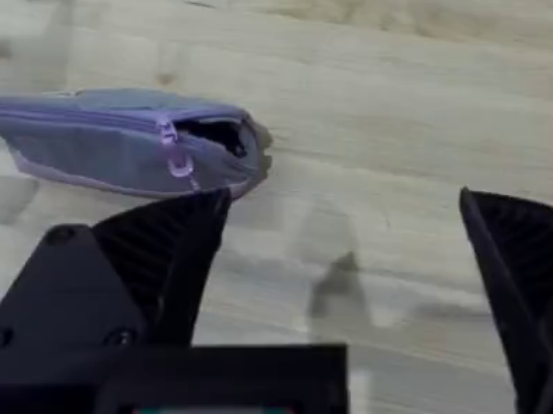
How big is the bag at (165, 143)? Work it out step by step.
Actual span ≈ 21.9 cm
Edges: (6, 143), (270, 143)
Span in pixels = 270 - 6 = 264 px
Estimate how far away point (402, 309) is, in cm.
42.4
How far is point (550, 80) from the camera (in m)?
0.47
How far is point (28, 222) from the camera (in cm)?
46.1
